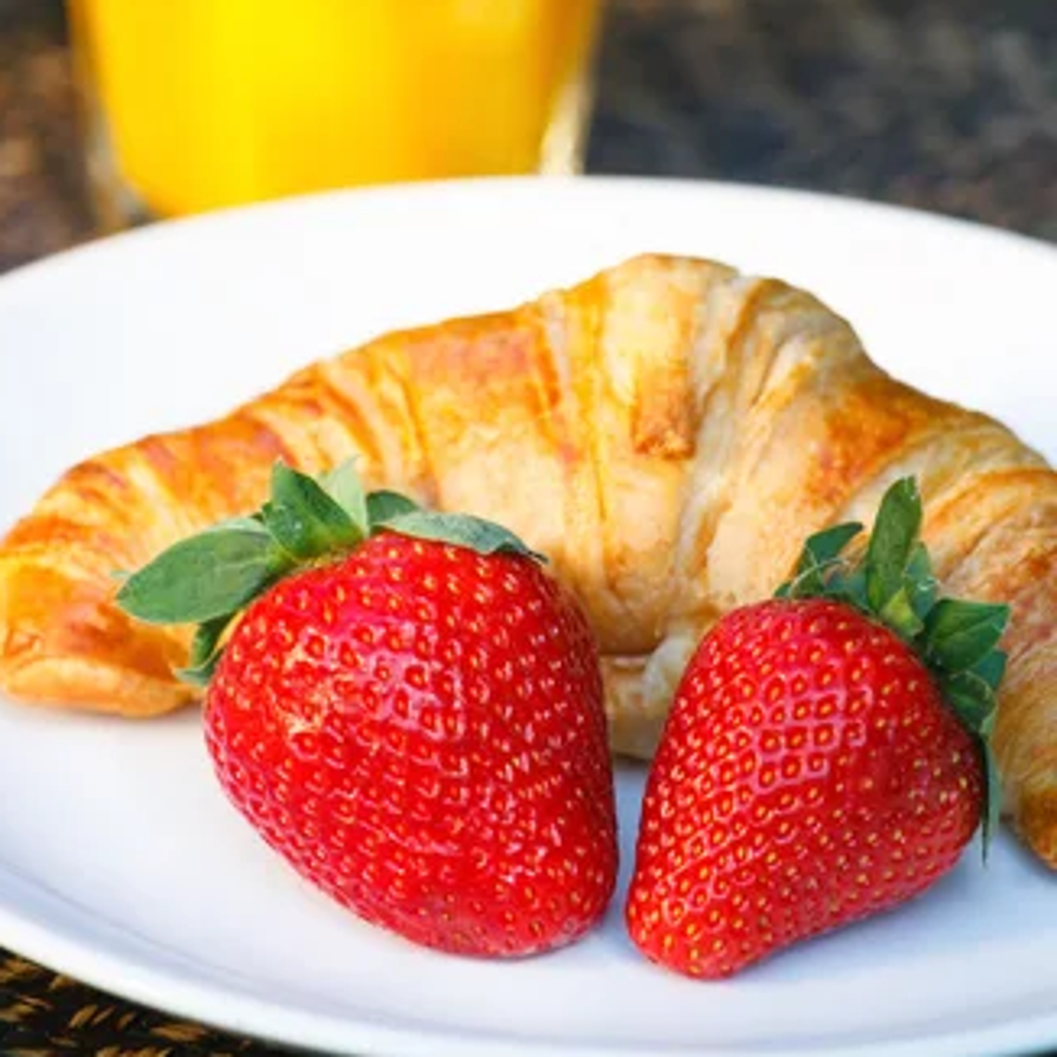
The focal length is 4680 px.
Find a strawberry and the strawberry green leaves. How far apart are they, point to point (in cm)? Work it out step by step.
Strawberry: at (403, 711), depth ≈ 42.6 cm
Strawberry green leaves: at (283, 552), depth ≈ 43.4 cm
Difference across the image ≈ 1.8 cm
Depth difference = 43.4 - 42.6 = 0.8 cm
Total distance = sqrt(difference across the image^2 + depth difference^2) = sqrt(1.8^2 + 0.8^2) = 2.0 cm
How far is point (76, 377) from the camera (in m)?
0.502
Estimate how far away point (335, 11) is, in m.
0.565
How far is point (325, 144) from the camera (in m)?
0.579
